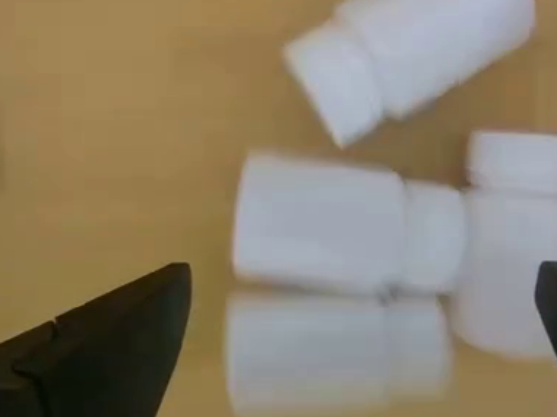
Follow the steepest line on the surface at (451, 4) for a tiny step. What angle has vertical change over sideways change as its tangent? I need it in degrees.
2 degrees

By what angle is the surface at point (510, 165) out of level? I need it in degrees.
29 degrees

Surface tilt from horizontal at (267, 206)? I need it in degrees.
9 degrees

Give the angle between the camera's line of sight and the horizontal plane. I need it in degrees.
80 degrees

